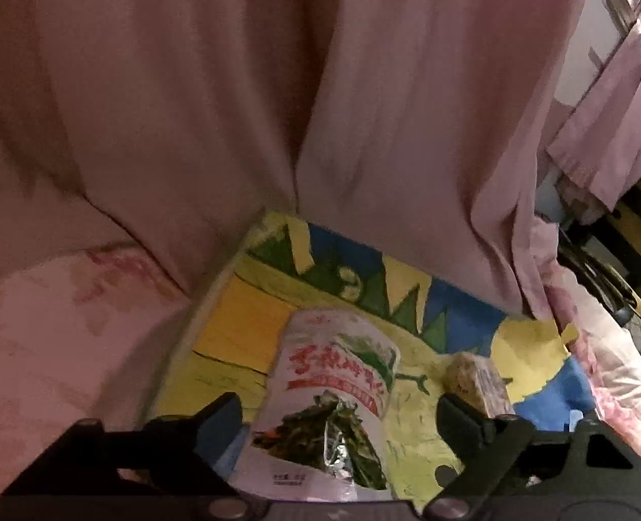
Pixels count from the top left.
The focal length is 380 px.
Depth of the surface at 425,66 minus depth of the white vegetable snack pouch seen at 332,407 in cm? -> 16.6
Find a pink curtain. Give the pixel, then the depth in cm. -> 286,82, 32.4 cm
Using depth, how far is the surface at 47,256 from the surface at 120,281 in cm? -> 5.9
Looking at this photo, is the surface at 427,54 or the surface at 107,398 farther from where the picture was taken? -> surface at 427,54
